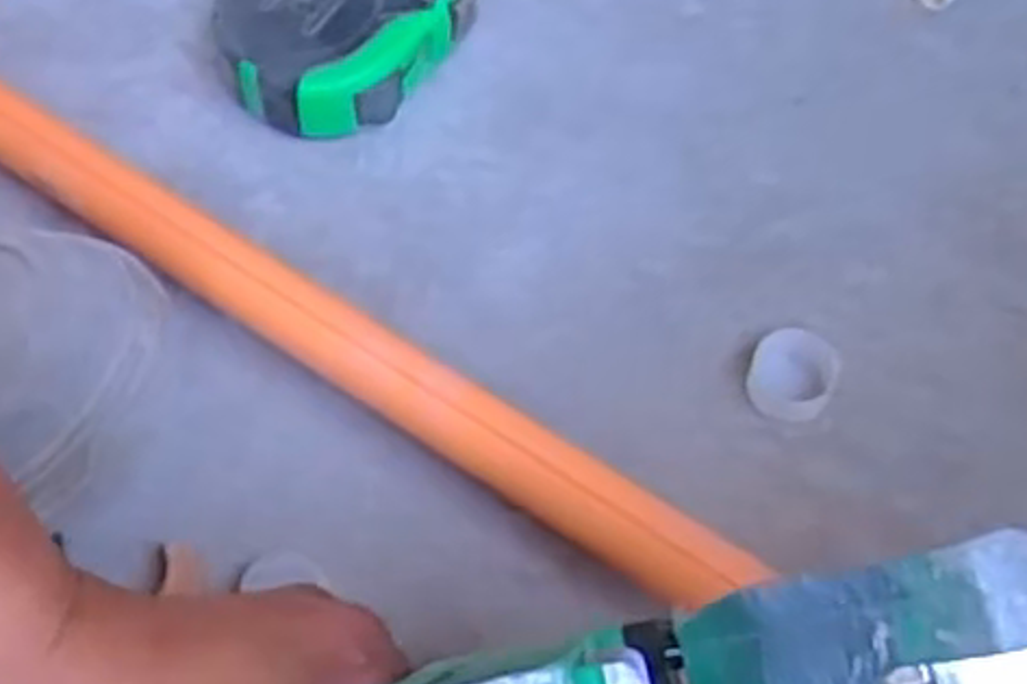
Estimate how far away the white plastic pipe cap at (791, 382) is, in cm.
47.1
